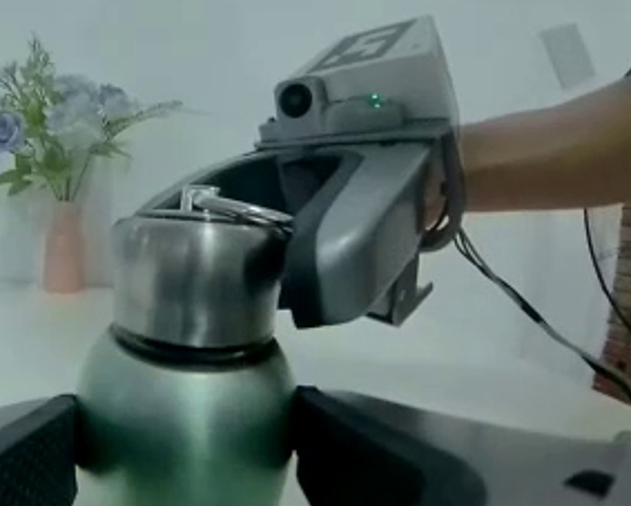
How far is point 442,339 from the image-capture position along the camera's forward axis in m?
0.493

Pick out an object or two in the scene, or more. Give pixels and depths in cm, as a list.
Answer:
- green metal bottle [179, 491]: 8.4 cm

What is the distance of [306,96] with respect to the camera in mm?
170

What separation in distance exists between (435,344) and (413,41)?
39.7cm

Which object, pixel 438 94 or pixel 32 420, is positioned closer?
pixel 32 420

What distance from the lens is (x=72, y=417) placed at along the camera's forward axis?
0.080 meters

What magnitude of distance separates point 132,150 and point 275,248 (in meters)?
0.439

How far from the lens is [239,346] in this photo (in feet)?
0.314

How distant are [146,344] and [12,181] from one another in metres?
0.379

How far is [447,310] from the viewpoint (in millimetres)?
810

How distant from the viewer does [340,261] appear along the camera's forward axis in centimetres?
7.9

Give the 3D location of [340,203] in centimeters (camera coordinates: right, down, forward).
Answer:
(0.7, -1.3, 9.5)

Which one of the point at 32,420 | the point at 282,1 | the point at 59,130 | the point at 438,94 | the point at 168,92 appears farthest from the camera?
the point at 282,1

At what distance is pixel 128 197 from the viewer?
1.421 ft

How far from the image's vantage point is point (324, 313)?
0.079 meters

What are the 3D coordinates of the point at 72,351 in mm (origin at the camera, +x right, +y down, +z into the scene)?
(-218, 99, 252)

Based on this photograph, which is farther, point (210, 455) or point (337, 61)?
point (337, 61)
